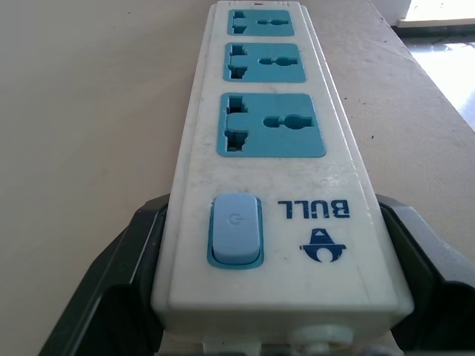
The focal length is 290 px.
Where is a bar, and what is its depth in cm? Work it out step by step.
Pixel: (270, 149)
Opposite edges: (169, 215), (355, 148)
Span in pixels = √((355 - 169)² + (215 - 148)²) = 198 px
Real span ≈ 5.8 cm
Distance from the camera = focal length · real span / span in pixels = 290 · 5.8 / 198 = 8.5 cm
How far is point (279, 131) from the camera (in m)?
0.093
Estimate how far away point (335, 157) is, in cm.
8.5
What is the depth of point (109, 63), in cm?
19.2
